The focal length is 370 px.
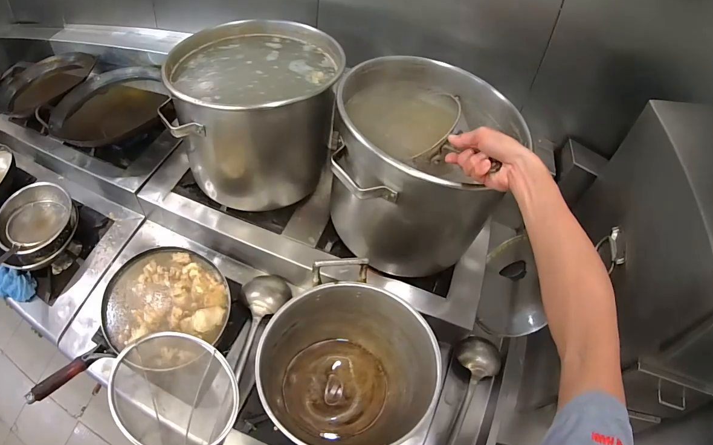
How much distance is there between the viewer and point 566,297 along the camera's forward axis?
1.137 ft

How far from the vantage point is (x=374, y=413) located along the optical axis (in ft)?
2.223

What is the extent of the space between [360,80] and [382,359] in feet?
1.843

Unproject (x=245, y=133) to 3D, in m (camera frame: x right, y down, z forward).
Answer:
(-0.216, -0.176, 0.692)

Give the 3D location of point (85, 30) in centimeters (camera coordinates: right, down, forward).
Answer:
(-94.6, -71.1, 94.3)

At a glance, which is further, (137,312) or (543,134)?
(543,134)

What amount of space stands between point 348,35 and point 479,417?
92.4 cm

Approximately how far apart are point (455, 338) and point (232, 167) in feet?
2.050

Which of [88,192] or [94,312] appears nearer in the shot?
[94,312]

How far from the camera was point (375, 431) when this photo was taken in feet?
2.093

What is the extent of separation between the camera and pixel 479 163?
47.5 centimetres

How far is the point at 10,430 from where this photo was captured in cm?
87.5

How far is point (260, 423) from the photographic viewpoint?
25.20 inches

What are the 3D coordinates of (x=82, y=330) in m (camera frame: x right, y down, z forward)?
(-0.627, 0.261, 0.666)

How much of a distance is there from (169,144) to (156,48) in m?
0.354

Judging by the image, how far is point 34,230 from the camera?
67.9cm

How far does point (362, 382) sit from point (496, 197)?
45.2 centimetres

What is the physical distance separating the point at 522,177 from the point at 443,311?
39.9 cm

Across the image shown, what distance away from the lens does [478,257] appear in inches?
32.60

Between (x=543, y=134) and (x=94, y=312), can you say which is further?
(x=543, y=134)

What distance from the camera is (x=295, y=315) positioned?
0.666 meters
